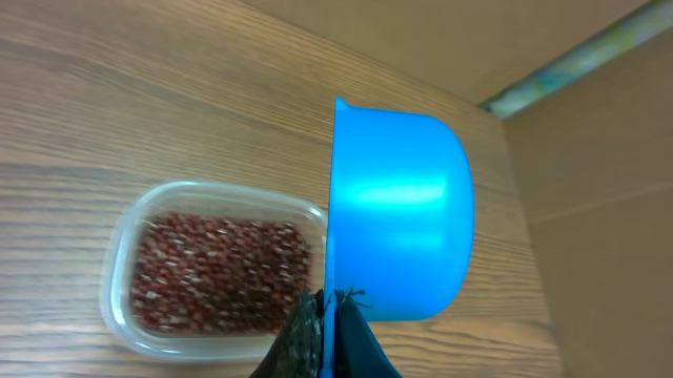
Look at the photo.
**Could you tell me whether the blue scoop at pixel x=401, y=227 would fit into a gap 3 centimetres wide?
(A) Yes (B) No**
(B)

